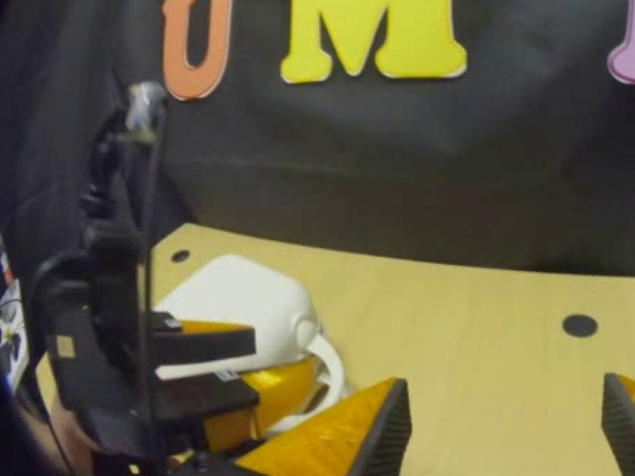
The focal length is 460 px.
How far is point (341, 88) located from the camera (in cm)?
74.0

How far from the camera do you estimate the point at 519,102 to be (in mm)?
596

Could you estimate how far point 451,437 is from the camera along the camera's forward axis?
467 millimetres

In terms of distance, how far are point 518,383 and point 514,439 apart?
100 mm

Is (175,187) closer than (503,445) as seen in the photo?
No

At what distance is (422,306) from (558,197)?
0.296 meters

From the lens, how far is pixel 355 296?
762 mm

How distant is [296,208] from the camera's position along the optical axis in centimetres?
89.2

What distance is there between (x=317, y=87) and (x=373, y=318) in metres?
0.446

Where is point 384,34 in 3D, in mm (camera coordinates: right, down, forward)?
(81, -363, 659)

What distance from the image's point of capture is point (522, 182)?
2.155 feet

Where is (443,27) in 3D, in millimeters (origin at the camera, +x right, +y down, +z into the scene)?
(162, -360, 605)

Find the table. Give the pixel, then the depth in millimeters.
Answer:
(503, 475), 400 millimeters

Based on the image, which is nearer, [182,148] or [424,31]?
[424,31]

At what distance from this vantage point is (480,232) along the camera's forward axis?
73.5 centimetres

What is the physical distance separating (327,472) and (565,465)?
43.1 cm

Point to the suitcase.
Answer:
(237, 299)

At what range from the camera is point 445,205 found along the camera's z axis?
0.739 m

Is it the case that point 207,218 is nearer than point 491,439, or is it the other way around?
point 491,439
